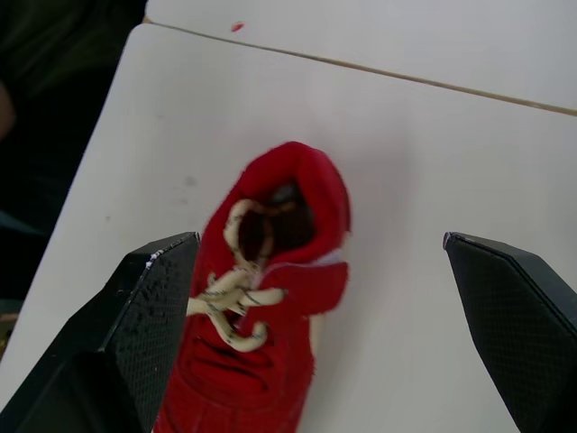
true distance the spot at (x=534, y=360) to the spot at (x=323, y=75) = 16.9 cm
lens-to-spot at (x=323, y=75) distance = 19.4 cm
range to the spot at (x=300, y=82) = 19.6 cm
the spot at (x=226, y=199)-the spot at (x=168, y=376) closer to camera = The spot at (x=168, y=376)
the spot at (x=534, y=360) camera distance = 6.4 cm
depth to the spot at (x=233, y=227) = 14.1 cm
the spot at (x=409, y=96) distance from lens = 18.4 cm
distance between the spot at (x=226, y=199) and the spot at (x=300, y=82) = 8.5 cm
